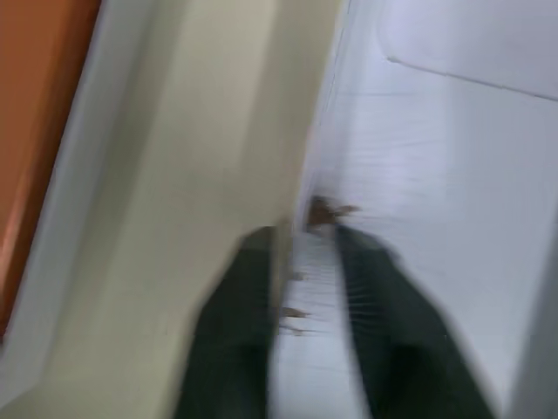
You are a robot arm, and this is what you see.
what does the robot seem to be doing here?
it's hard to tell, but the gripper is reaching toward where a pale surface meets a beige strip.
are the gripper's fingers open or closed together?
they're open, with a gap between them.
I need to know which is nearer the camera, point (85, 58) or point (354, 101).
point (85, 58)
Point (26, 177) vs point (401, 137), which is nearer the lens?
point (26, 177)
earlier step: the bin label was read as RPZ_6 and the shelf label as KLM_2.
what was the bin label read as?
RPZ_6
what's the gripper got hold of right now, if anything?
nothing that i can make out
